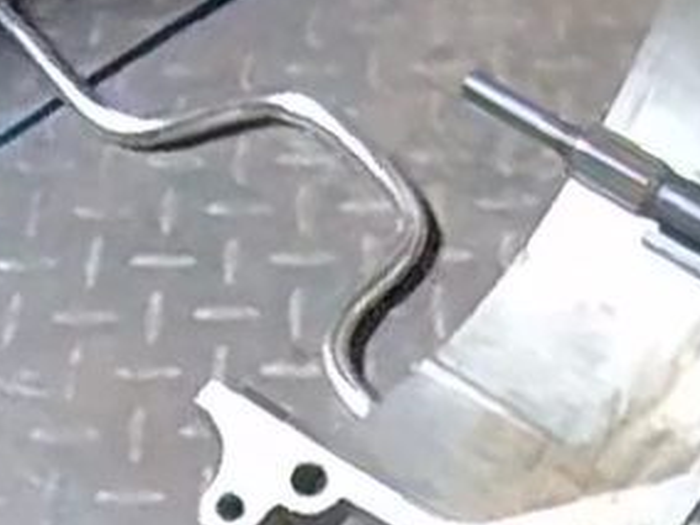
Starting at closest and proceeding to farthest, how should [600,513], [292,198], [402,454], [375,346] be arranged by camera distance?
1. [600,513]
2. [402,454]
3. [375,346]
4. [292,198]

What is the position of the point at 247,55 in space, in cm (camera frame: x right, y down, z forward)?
(-4.5, -9.2, 72.9)

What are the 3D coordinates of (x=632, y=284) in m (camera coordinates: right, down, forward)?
(0.105, 0.008, 0.600)

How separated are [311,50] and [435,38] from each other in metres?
0.055

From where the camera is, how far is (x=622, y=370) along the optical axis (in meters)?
0.585

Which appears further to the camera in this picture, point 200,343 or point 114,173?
point 114,173

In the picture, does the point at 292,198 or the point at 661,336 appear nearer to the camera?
the point at 661,336

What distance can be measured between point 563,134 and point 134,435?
0.676 feet

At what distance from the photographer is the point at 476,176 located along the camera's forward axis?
0.667 meters

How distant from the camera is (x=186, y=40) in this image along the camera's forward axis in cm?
74.7

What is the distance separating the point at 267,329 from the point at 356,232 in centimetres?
5.7

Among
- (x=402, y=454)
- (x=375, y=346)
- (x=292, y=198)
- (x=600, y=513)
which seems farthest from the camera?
(x=292, y=198)

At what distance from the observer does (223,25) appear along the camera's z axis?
749 mm

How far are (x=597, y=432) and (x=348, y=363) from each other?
3.81 inches

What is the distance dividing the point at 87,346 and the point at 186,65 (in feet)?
0.525

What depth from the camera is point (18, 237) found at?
0.672 m

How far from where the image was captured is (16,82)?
73.3cm

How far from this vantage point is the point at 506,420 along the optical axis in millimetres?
567

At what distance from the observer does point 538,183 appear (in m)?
0.659

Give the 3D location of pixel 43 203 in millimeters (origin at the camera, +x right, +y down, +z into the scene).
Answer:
(-125, -24, 683)

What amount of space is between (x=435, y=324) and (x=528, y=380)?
0.151 ft

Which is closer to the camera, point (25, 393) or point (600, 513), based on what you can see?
point (600, 513)

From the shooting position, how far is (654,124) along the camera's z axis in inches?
23.92
